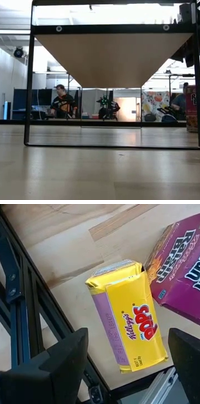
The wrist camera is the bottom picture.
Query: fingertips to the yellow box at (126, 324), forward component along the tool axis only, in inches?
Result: 0.8 inches
